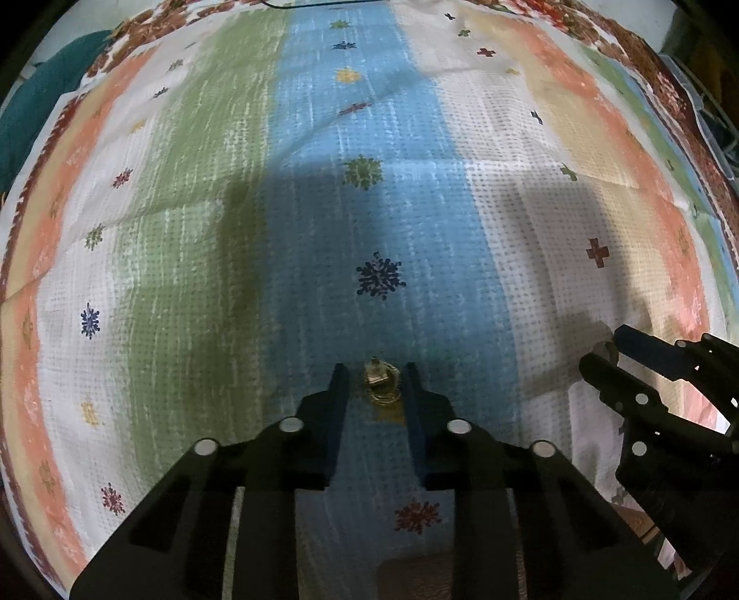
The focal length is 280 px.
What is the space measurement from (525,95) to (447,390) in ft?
0.784

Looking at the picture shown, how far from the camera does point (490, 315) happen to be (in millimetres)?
127

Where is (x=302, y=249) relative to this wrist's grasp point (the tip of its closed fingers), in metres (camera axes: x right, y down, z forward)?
(-0.035, -0.061, 0.001)

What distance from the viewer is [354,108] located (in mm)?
154

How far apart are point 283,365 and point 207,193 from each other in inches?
4.33

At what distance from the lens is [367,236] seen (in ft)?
0.442

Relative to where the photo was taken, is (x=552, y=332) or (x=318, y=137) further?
(x=318, y=137)

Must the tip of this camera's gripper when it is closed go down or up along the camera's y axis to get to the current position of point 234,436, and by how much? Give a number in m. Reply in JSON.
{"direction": "down", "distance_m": 0.025}

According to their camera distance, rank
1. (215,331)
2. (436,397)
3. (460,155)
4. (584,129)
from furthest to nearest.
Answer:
(584,129), (460,155), (215,331), (436,397)

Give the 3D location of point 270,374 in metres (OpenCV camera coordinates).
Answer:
(-0.046, 0.031, 0.117)

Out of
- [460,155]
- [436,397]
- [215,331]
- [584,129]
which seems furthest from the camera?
[584,129]

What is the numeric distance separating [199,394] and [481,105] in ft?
0.815

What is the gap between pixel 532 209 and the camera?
0.141 meters

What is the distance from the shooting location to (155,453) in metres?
0.098

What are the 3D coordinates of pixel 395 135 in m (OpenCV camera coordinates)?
(0.012, -0.100, 0.147)

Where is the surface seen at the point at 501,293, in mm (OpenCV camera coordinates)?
(62, -5, 129)

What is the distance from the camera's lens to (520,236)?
0.136m

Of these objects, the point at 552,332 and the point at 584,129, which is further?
the point at 584,129

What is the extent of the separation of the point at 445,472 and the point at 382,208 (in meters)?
0.120

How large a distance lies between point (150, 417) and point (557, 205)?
262 mm

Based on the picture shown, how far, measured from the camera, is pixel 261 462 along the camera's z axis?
0.202 ft

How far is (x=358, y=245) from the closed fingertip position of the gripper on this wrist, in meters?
0.063

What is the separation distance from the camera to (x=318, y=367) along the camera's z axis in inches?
4.73

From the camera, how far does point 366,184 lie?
0.140 meters

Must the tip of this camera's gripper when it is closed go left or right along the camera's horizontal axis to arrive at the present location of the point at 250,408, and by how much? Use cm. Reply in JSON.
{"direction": "left", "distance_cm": 5.5}

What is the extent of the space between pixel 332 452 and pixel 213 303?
0.093 m
